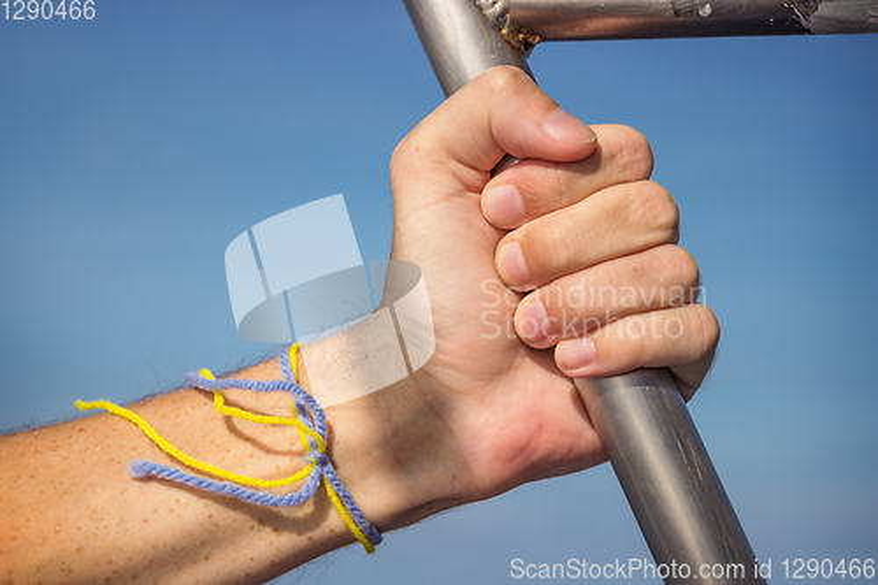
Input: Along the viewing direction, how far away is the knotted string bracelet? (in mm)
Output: 216 mm
